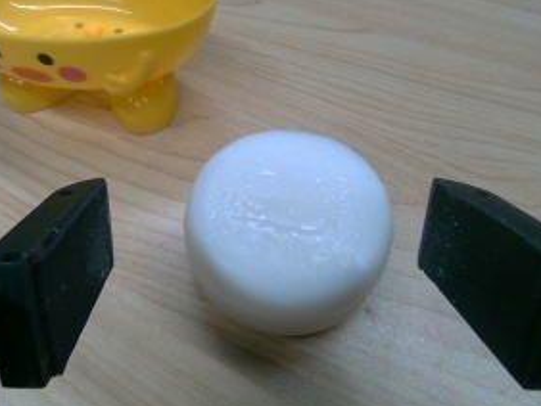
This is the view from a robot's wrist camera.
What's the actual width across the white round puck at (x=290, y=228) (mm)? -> It's about 61 millimeters across.
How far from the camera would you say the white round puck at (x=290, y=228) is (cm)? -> Approximately 12.2 centimeters.
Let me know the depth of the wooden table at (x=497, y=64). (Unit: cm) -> 21.0 centimeters from the camera.
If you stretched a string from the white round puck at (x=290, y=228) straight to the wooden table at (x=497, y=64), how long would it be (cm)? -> About 16.6 centimeters apart.
